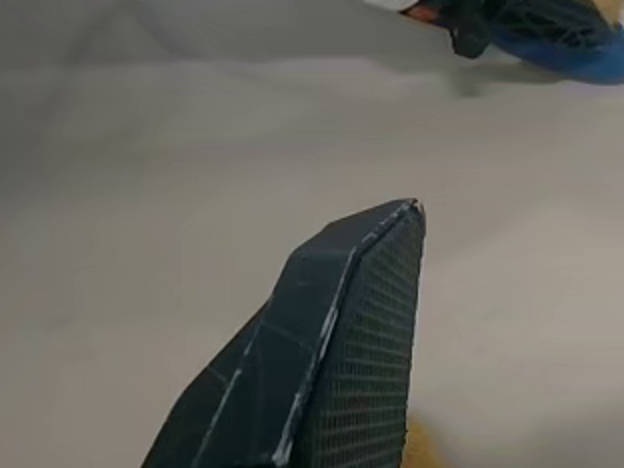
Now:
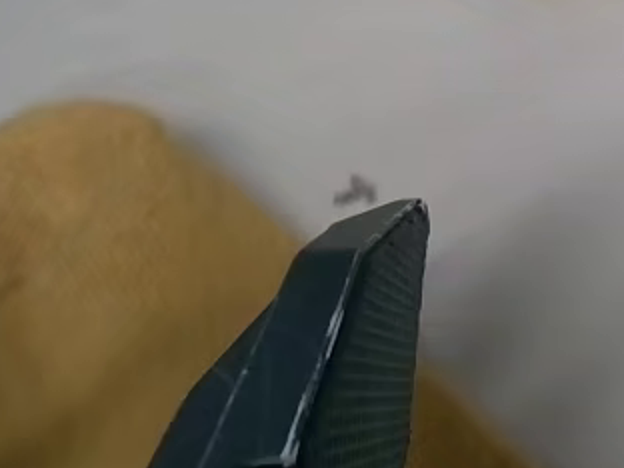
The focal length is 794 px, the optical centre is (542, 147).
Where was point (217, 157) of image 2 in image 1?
[453, 437]
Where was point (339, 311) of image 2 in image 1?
on the gripper
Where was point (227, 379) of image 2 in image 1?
on the gripper
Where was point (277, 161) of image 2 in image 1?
[491, 450]
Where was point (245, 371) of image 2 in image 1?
on the gripper
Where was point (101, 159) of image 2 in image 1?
hidden
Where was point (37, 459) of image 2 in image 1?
out of view
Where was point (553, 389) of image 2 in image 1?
out of view
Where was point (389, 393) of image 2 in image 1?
on the gripper
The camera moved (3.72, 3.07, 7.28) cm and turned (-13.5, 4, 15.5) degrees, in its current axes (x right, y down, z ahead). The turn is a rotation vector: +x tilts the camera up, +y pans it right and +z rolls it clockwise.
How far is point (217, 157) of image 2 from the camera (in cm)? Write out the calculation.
In image 1: (453, 437)
Lens distortion: small
Without the rotation = (453, 437) rotated by (13.5, -4, -15.5) degrees = (456, 261)
Parallax in x = 456 − 217 = 239 px
Pixels from centre = 456 − 542 = -86 px
Depth = (focal length × move right − pixels from centre × move ahead) ÷ parallax = (794 × 3.72 − (-86) × 7.28) ÷ 239 = (2953.68 − (-626.08)) ÷ 239 = 3579.76 ÷ 239 = 15.0 cm
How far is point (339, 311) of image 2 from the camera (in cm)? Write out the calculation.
In image 1: it moves with the camera, so can't triangulate
Estimated depth ≈ 7.0 cm
